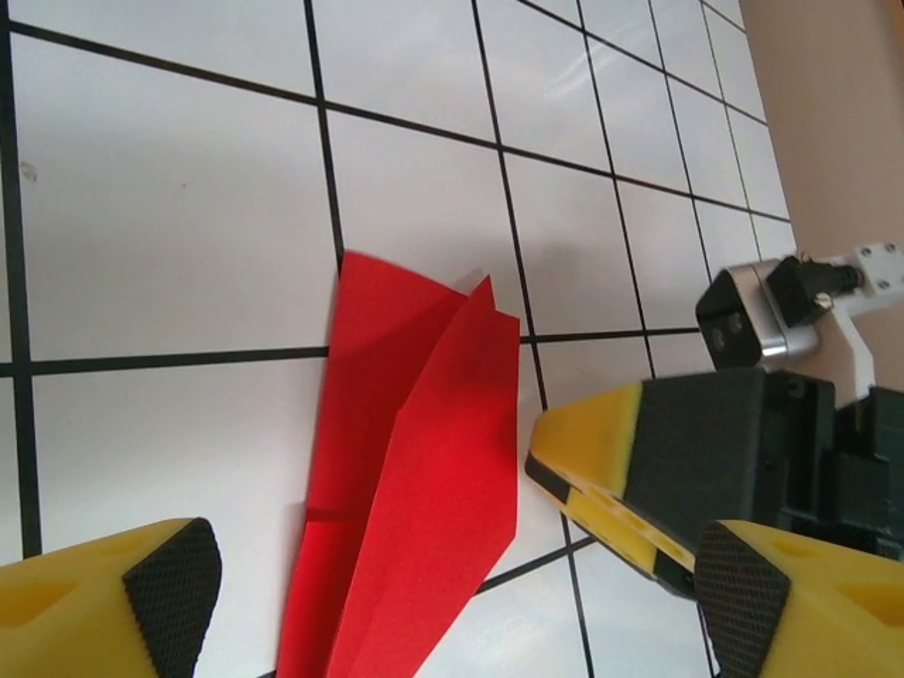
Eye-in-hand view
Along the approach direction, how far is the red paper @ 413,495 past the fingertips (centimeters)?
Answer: Still 9.6 cm.
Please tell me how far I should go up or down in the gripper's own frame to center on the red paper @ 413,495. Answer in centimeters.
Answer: Move the gripper 7.4 cm down.
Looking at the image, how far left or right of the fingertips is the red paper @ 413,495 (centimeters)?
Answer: 1.6 cm left, more or less.
